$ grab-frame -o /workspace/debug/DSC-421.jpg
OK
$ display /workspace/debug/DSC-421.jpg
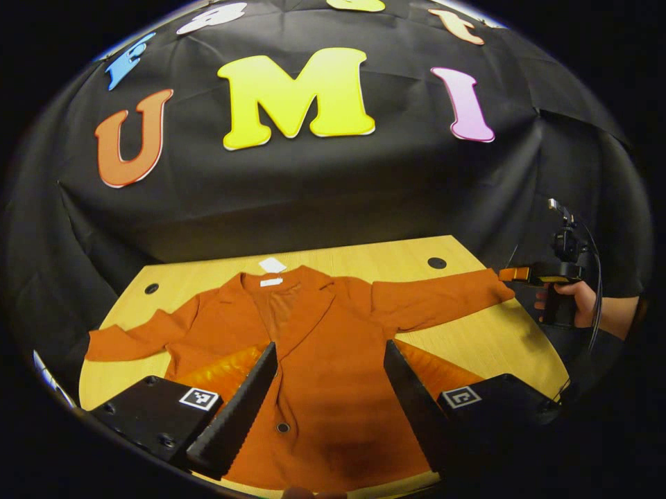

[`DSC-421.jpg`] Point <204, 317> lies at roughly 41.7cm from the camera.
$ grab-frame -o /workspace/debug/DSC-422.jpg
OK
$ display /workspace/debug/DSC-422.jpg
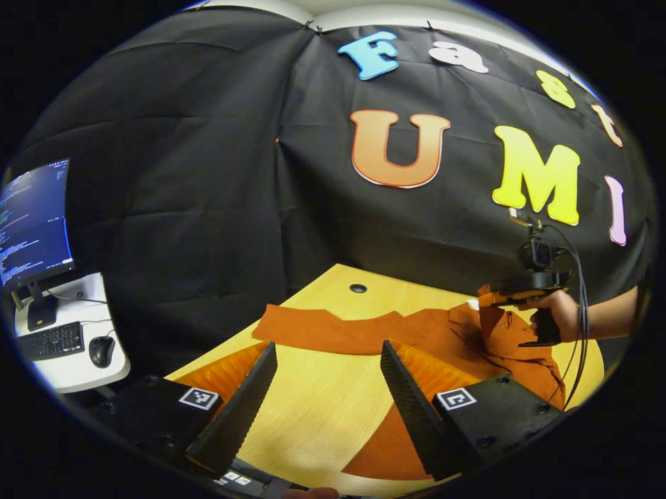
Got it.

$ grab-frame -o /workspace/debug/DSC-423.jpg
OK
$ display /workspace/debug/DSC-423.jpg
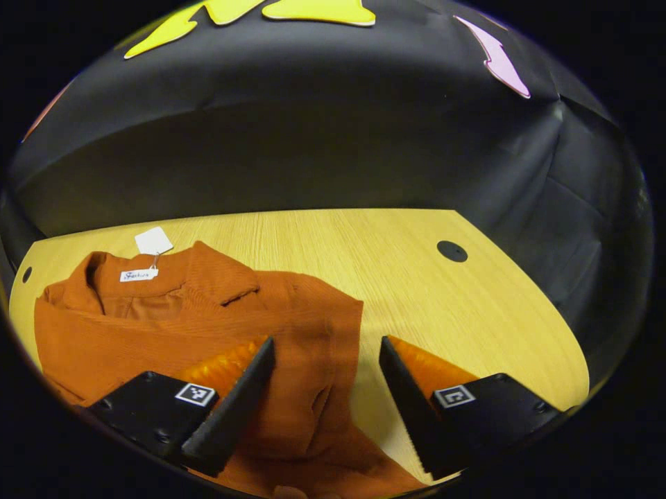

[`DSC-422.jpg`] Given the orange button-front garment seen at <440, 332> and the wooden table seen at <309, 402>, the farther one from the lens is the orange button-front garment.
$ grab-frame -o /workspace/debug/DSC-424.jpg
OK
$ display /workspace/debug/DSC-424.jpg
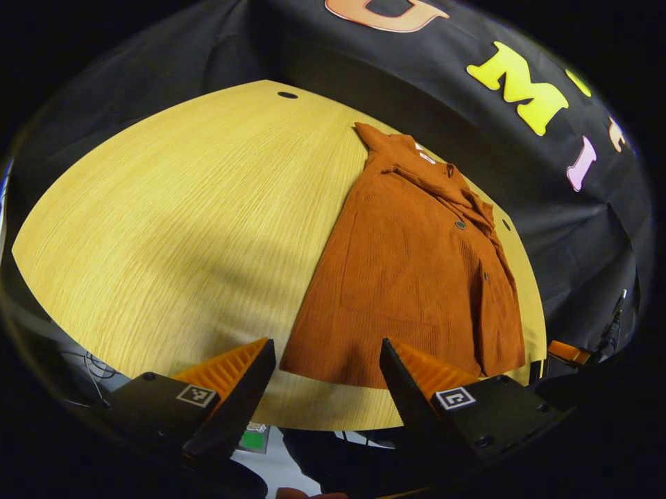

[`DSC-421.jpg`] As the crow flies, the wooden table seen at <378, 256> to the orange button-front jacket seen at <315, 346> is 33.8cm.
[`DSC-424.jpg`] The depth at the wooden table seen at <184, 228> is 14.5cm.
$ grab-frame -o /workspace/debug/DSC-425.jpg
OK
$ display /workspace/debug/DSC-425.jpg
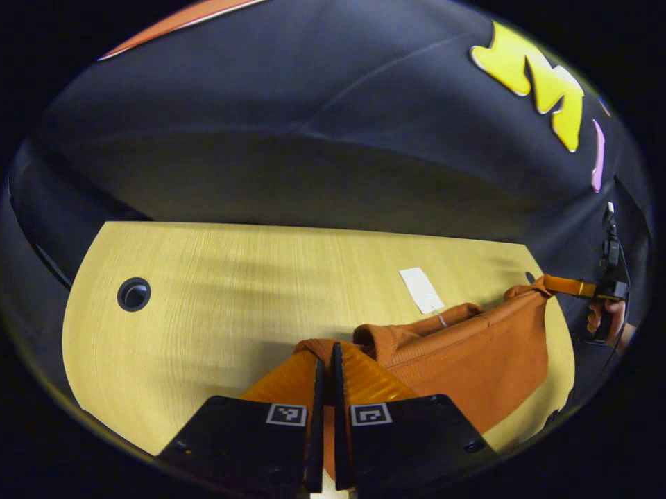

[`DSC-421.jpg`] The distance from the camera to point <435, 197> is 57.0cm.
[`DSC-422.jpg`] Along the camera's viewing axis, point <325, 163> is 70.0cm out.
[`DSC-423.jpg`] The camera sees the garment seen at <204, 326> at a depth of 16.3cm.
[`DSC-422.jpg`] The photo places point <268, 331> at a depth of 41.8cm.
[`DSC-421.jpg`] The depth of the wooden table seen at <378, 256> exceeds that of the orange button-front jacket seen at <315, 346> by 25.1cm.
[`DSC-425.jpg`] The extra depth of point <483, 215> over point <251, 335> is 13.2cm.
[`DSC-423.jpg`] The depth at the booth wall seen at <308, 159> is 28.4cm.
